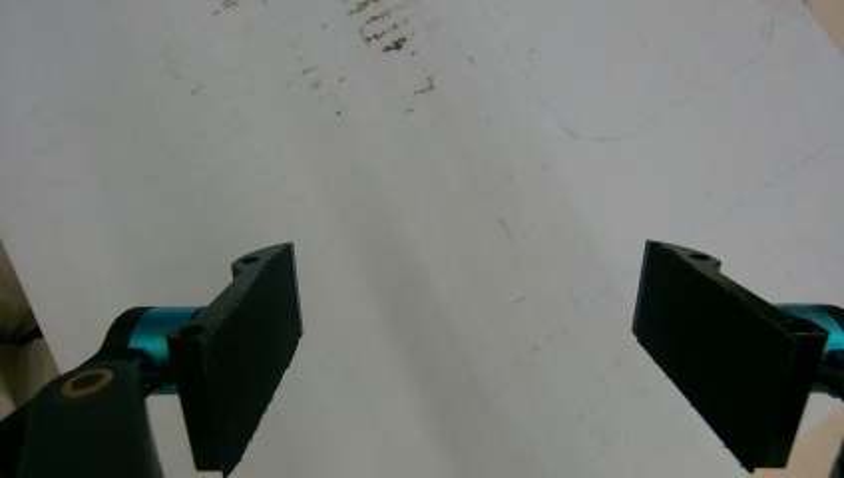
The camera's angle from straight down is 11 deg.
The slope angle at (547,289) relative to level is 0 deg.
